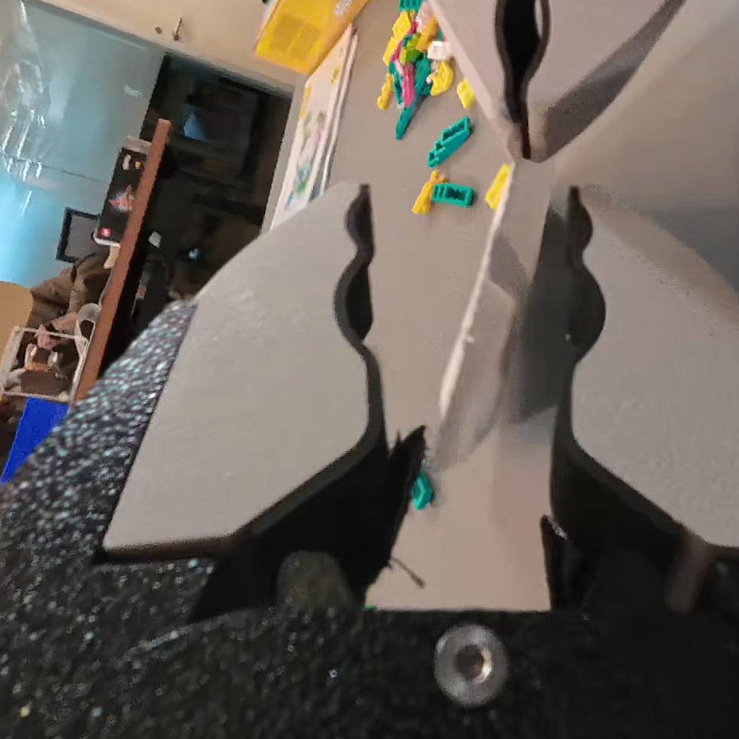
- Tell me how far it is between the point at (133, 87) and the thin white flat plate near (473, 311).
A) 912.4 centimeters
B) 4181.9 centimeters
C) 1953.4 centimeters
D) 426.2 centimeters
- D) 426.2 centimeters
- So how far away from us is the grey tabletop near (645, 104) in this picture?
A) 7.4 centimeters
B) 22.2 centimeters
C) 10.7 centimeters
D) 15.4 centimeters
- D) 15.4 centimeters
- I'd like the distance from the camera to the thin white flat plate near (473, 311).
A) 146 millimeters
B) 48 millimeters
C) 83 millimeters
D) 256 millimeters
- A) 146 millimeters
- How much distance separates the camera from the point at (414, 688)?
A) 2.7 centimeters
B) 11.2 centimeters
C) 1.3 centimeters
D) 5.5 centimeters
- D) 5.5 centimeters
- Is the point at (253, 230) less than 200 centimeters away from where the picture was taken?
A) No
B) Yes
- A) No
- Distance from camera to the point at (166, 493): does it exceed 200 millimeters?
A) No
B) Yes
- A) No
